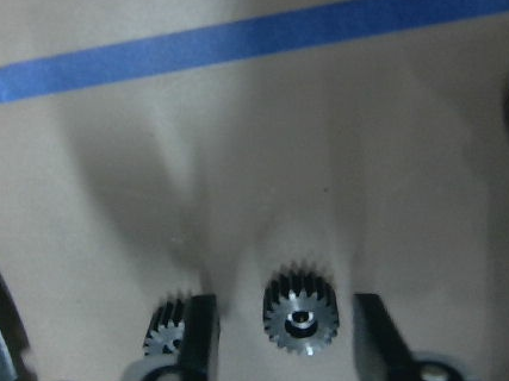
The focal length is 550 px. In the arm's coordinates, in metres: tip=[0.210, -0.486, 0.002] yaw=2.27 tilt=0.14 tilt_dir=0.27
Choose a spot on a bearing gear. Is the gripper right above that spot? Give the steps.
Bearing gear: at (300, 314)
Spot straight below the gripper: (284, 327)
Offset right in the image: about 0.005 m
Offset up in the image: about 0.003 m
Image right, in the arm's axes = (cos(yaw), sin(yaw)) = (cos(2.27), sin(2.27)) = (-0.644, 0.765)
Image up, in the arm's axes = (-sin(yaw), cos(yaw)) = (-0.765, -0.644)
Move = offset right * image right + offset up * image up = 0.005 * (-0.644, 0.765) + 0.003 * (-0.765, -0.644) = (-0.006, 0.002) m
Target = tip + move = (0.210, -0.486) + (-0.006, 0.002) = (0.204, -0.484) m
Length of the move = sqrt((-0.006)^2 + 0.002^2) = 0.006 m
Lined up (within 0.02 m)? 0.006 < 0.02, so yes
